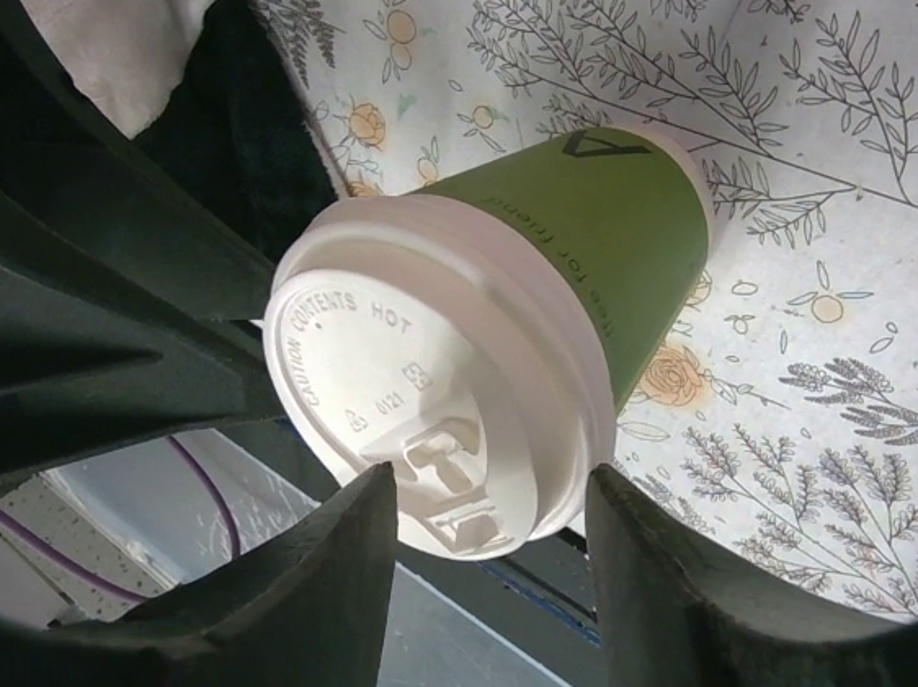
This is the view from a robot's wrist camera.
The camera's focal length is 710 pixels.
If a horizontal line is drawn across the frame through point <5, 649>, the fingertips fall above it.
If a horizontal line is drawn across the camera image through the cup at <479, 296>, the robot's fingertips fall below it.
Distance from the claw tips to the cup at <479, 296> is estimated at 40 millimeters.
